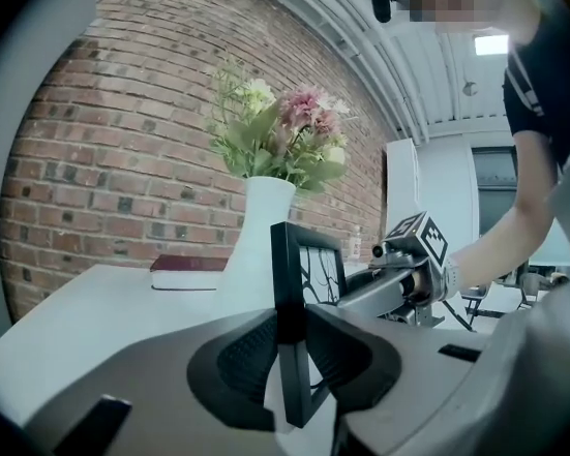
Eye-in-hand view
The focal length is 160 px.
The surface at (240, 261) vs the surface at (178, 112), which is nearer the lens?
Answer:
The surface at (240, 261)
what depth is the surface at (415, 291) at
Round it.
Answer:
~15 cm
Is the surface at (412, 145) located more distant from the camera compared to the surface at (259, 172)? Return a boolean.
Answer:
True
